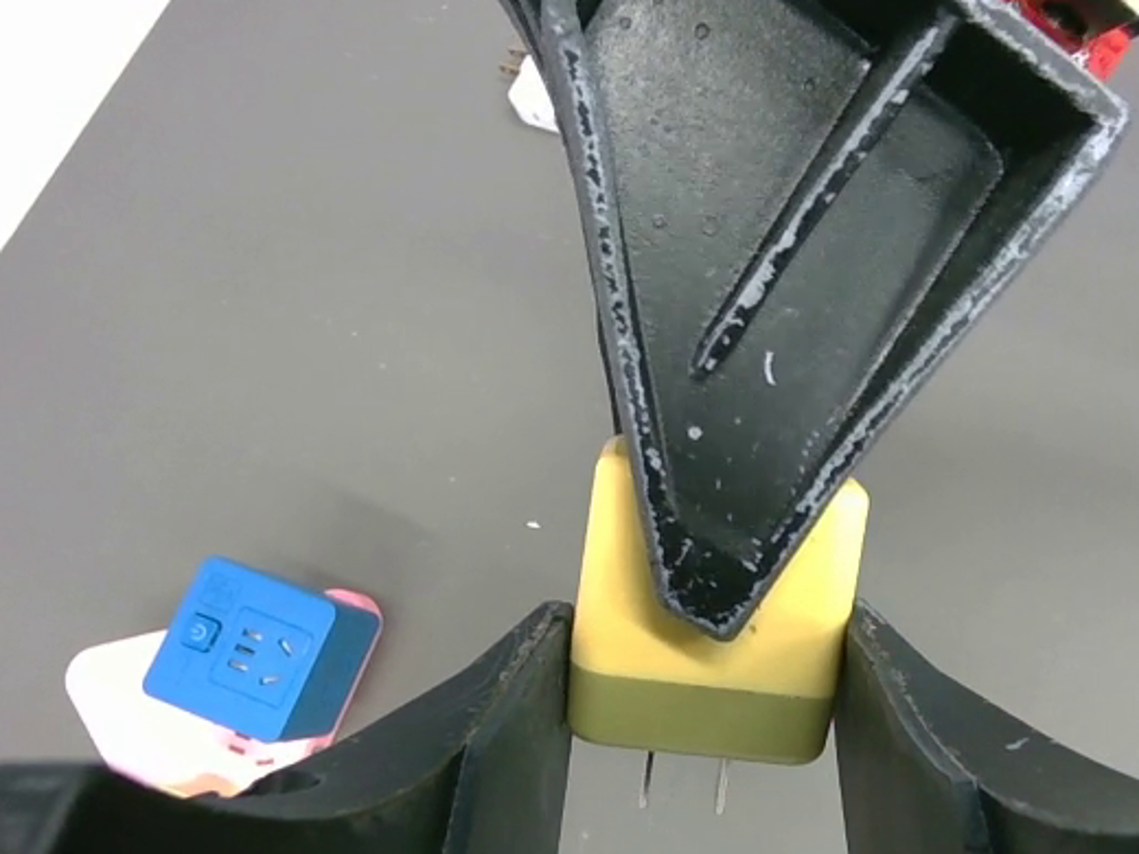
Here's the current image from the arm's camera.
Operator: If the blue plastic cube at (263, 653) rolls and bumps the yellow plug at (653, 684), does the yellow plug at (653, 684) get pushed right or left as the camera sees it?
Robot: right
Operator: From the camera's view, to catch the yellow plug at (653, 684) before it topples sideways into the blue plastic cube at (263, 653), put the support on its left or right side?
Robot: left
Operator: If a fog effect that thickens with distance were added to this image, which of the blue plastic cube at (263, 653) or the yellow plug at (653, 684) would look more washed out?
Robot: the blue plastic cube
